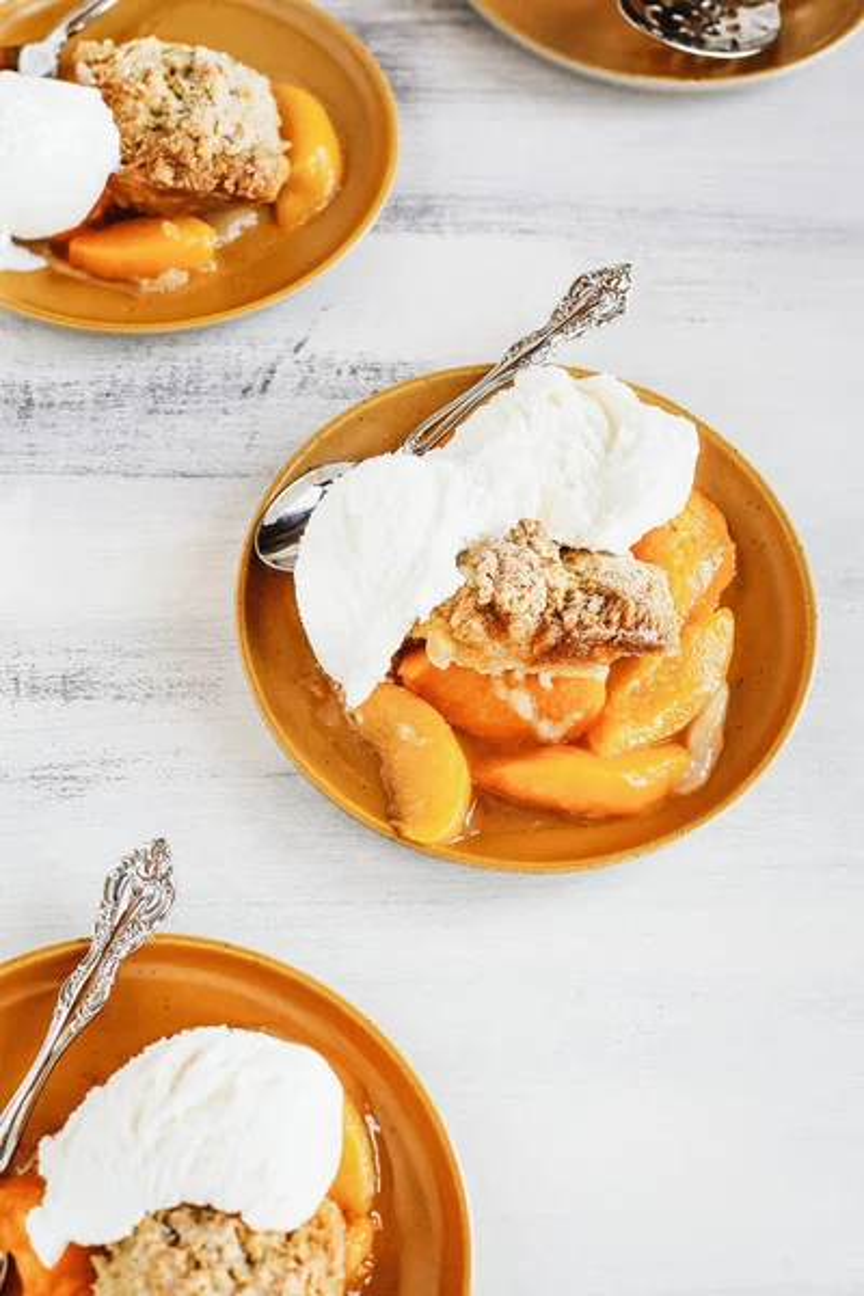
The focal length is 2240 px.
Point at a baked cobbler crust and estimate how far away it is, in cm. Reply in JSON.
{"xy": [549, 608], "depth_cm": 61.9}
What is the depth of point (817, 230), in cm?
76.1
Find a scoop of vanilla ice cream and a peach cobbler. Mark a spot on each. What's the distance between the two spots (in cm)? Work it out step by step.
Scoop of vanilla ice cream: at (482, 495), depth: about 62.8 cm
Peach cobbler: at (530, 610), depth: about 61.6 cm
Gap across the image: about 3.5 cm
Depth gap = 62.8 - 61.6 = 1.2 cm
Total distance = sqrt(gap across the image^2 + depth gap^2) = sqrt(3.5^2 + 1.2^2) = 3.7 cm
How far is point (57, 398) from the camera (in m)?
0.70
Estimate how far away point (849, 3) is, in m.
0.79
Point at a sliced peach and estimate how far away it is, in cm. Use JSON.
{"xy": [584, 778], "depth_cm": 62.3}
